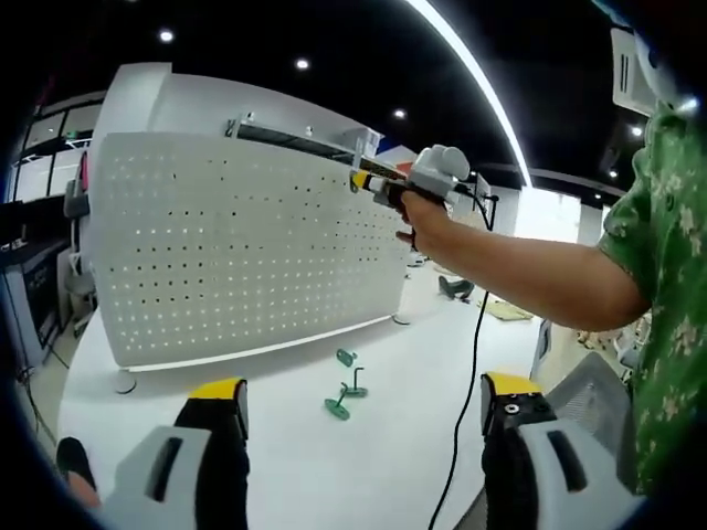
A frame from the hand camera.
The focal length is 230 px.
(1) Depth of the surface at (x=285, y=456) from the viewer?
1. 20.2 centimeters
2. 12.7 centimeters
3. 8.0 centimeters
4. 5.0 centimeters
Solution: 1
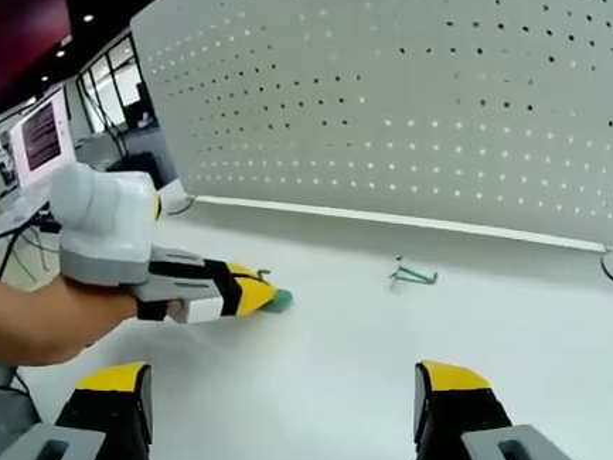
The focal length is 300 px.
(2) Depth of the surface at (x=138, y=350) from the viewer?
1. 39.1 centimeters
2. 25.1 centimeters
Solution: 2
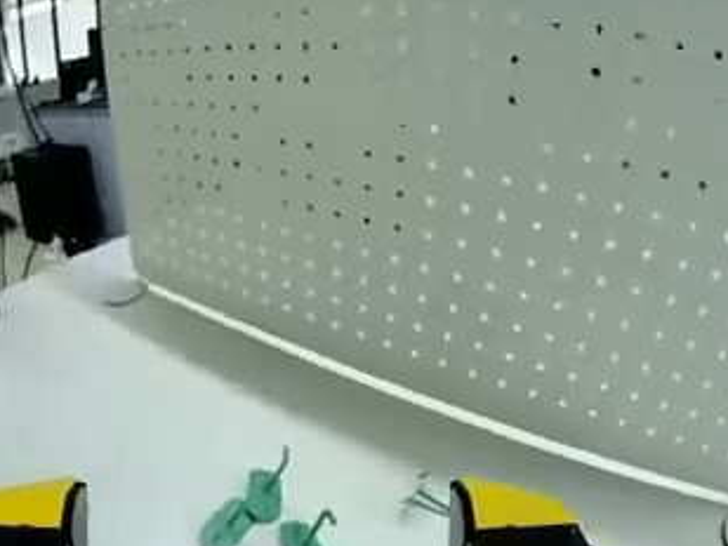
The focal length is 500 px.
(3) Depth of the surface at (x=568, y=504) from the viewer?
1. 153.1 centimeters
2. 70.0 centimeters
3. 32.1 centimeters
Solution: 3
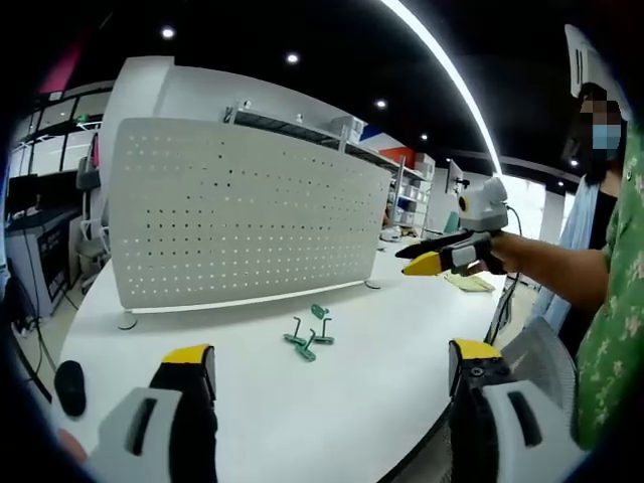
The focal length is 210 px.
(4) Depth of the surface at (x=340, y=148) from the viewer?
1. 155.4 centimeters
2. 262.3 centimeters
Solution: 2
